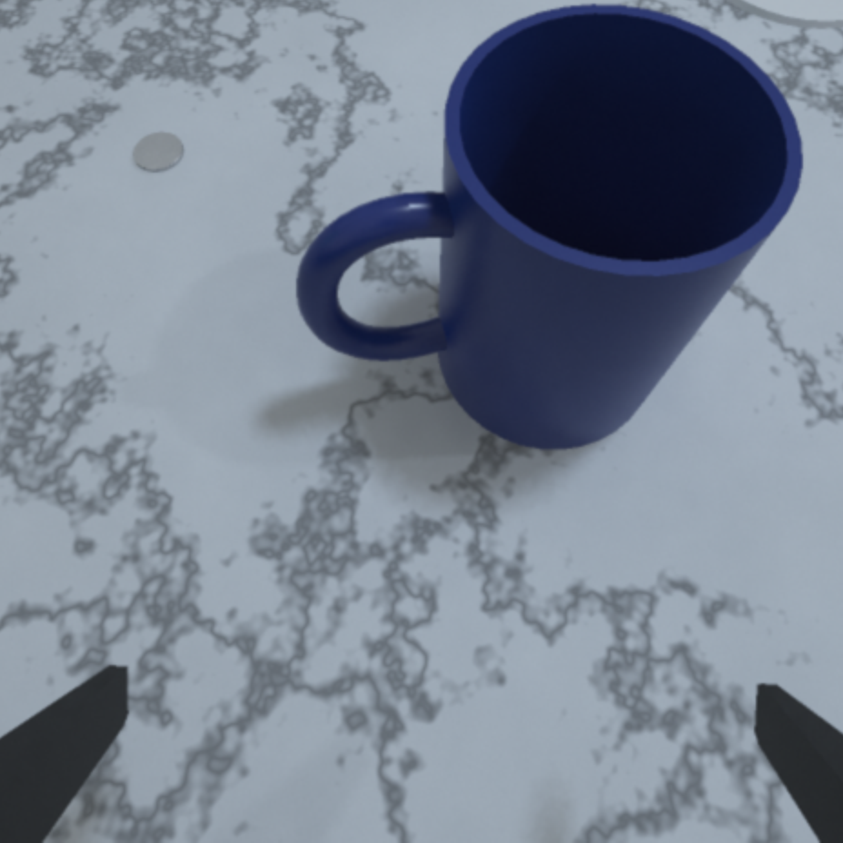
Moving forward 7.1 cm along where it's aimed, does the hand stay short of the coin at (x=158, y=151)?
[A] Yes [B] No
A
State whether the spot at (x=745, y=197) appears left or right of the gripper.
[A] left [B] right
B
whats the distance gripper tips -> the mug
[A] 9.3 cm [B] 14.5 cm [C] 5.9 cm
B
